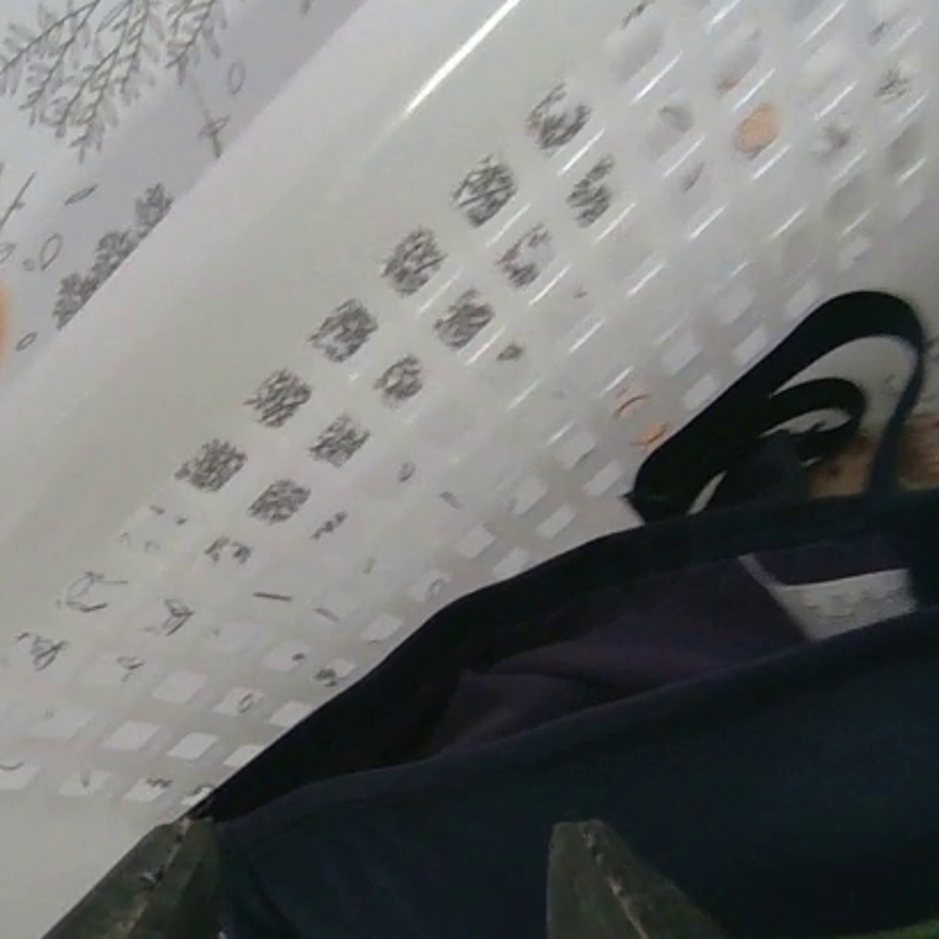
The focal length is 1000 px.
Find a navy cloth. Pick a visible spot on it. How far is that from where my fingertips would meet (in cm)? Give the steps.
Where the fingertips would meet: pixel (381, 875), depth ~ 9.5 cm
Navy cloth: pixel (806, 777), depth ~ 11.8 cm
Ahead = object depth - fingertip depth = 11.8 - 9.5 = 2.3 cm
Right of the fingertips ~ 5.1 cm
Down from the fingertips ~ -0.3 cm
Total distance = sqrt(ahead**2 + right**2 + down**2) = sqrt(2.3**2 + 5.1**2 + (-0.3)**2) = 5.6 cm
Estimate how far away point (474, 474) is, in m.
0.142
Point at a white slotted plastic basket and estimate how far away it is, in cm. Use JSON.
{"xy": [584, 164], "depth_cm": 11.1}
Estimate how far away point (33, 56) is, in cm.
24.6
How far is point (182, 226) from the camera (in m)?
0.098
